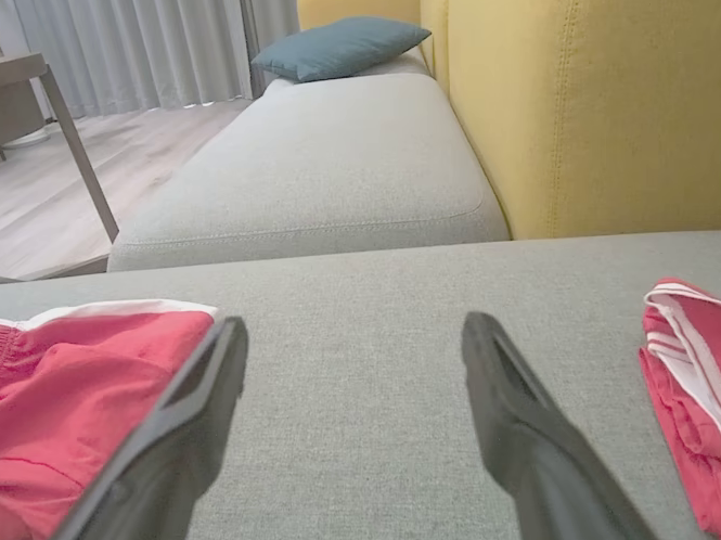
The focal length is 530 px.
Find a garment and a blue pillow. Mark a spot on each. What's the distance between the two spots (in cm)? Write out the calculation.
Garment: at (1, 442), depth ≈ 28.5 cm
Blue pillow: at (329, 52), depth ≈ 166.3 cm
Offset across the image ≈ 83.4 cm
Depth offset = 166.3 − 28.5 = 137.8 cm
Total distance = √(offset across the image² + depth offset²) = √(83.4² + 137.8²) = 161.1 cm
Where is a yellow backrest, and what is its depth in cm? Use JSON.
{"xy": [652, 9], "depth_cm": 48.8}
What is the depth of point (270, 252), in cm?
70.0
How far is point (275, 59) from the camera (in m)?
1.812
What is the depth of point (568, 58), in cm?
53.3
